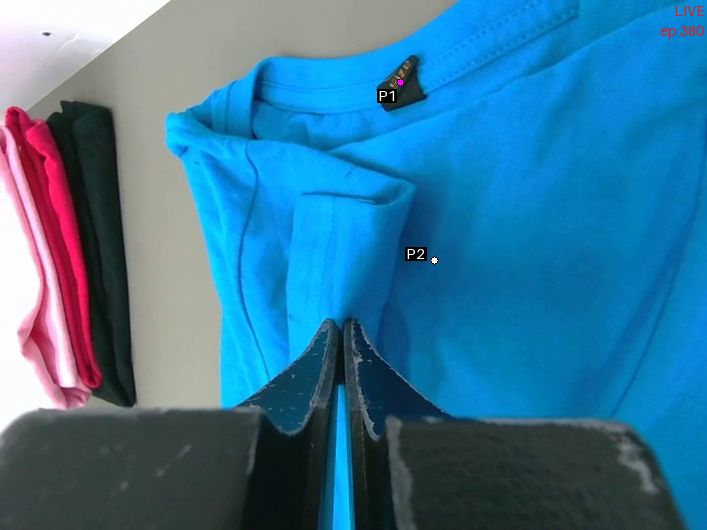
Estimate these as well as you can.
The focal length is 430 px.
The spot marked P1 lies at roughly 16 centimeters from the camera.
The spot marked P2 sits 16 centimeters from the camera.
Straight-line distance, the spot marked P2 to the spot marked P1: 7 centimeters.
